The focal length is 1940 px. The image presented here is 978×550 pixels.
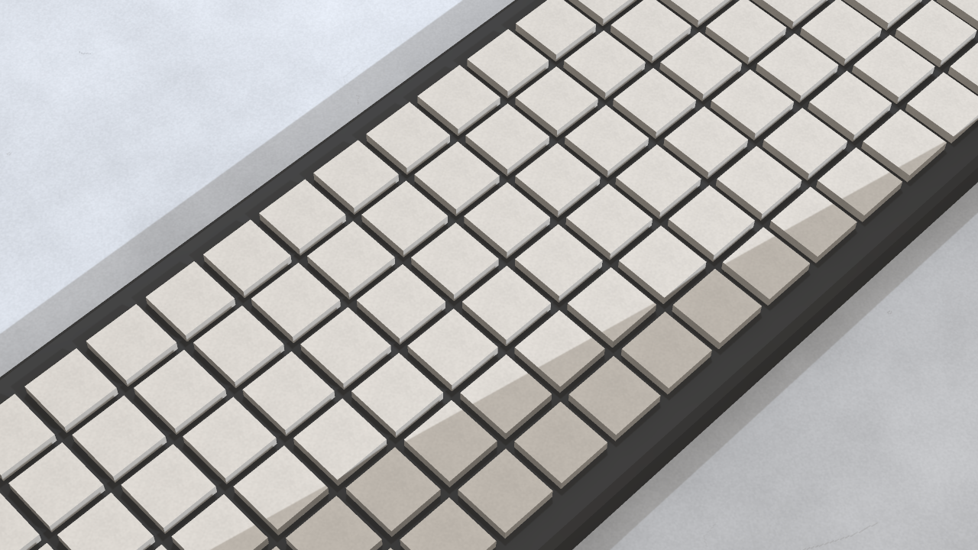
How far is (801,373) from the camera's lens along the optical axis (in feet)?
1.65

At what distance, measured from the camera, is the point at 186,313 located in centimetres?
49.2

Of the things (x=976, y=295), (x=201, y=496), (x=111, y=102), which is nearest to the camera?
(x=201, y=496)

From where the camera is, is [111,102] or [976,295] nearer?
[976,295]

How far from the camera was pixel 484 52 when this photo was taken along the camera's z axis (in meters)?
0.54

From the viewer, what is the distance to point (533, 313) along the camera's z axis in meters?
0.49

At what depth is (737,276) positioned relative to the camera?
0.50 m

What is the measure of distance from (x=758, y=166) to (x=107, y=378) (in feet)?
0.59

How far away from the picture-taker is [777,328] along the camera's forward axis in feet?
1.62

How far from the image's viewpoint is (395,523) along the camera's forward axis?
1.507 ft

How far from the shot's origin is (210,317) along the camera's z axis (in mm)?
491

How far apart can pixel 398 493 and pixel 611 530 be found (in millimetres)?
55

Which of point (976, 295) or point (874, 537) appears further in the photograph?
point (976, 295)

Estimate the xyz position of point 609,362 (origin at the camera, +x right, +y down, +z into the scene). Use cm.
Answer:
(3.0, 2.2, 48.5)

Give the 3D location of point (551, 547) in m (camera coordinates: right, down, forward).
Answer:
(0.015, 0.065, 0.461)

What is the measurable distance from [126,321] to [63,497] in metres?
0.05

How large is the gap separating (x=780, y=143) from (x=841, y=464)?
9.1cm

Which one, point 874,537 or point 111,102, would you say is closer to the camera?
point 874,537

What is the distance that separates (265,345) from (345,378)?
0.074ft

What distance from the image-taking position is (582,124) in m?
0.53

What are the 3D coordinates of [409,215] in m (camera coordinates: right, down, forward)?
(-0.021, -0.016, 0.510)

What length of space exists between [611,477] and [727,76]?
5.10 inches

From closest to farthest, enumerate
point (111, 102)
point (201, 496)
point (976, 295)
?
point (201, 496) < point (976, 295) < point (111, 102)
